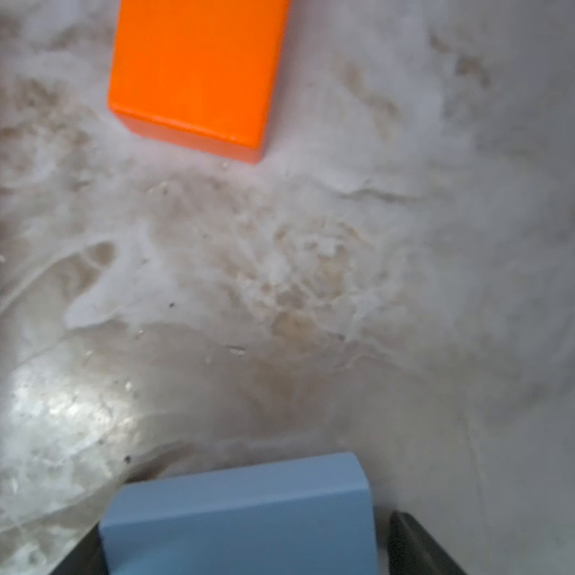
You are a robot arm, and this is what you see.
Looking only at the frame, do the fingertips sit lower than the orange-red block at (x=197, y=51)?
yes
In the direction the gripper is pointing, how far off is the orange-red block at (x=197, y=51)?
1.7 cm
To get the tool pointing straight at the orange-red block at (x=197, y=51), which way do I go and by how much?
left by 1.2 cm / up by 9.9 cm
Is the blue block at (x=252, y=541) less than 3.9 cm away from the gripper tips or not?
yes
